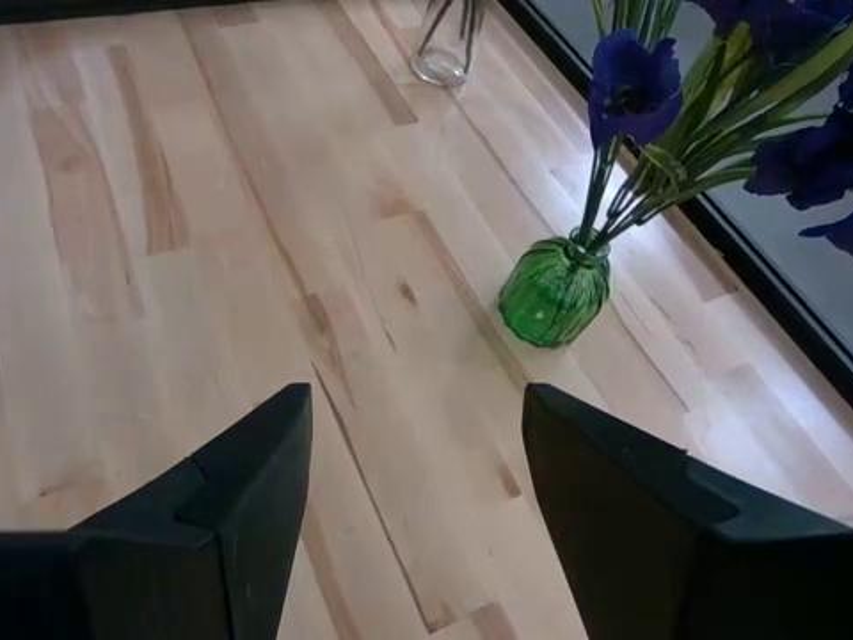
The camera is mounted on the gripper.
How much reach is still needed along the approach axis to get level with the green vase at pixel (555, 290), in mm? 259 mm.
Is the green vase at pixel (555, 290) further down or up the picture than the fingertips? Up.
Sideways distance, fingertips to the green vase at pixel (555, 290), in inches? Right 4 in.
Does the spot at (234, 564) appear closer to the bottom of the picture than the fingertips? Yes.
